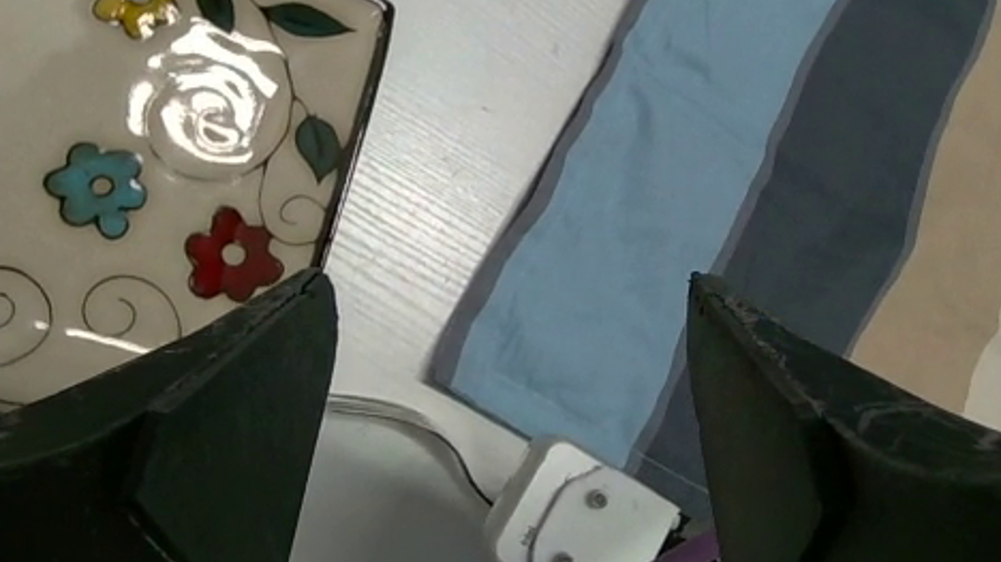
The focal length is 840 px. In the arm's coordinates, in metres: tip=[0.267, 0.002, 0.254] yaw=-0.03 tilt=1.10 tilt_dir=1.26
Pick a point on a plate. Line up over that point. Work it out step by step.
Plate: at (122, 92)
Going straight down, the gripper lands at: (265, 307)
Offset right in the image ≈ -0.062 m
Offset up in the image ≈ 0.084 m
Image right, in the arm's axes = (cos(yaw), sin(yaw)) = (cos(-0.03), sin(-0.03)) = (1.000, -0.030)
Image up, in the arm's axes = (-sin(yaw), cos(yaw)) = (0.030, 1.000)
Move = offset right · image right + offset up · image up = -0.062 · (1.000, -0.030) + 0.084 · (0.030, 1.000) = (-0.059, 0.086) m
New position = tip + move = (0.267, 0.002) + (-0.059, 0.086) = (0.208, 0.088) m
Distance to move = √((-0.059)² + 0.086²) = 0.104 m
Lined up before the move (within 0.02 m)? 0.104 ≥ 0.02, so no
